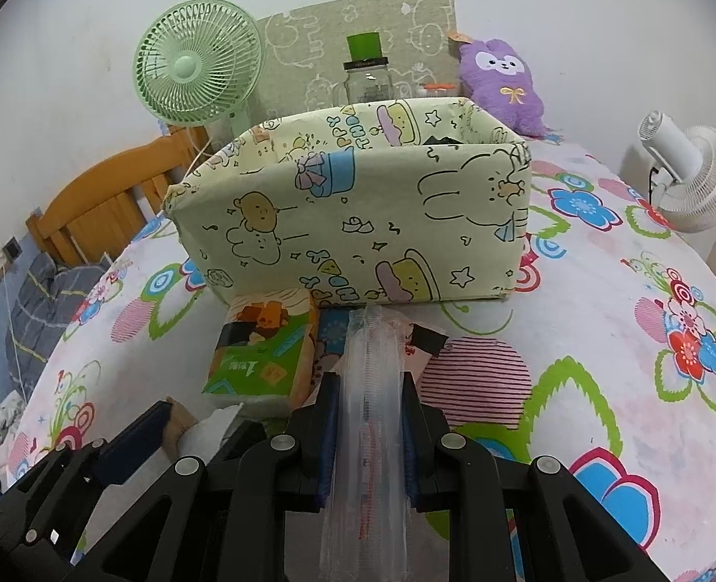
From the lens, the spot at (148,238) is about 37.2 cm away.
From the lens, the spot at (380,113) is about 23.9 cm away.
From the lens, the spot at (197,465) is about 6.5 cm away.
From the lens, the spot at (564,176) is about 30.2 cm away.
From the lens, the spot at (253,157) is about 24.2 cm away.
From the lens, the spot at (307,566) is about 9.2 cm away.
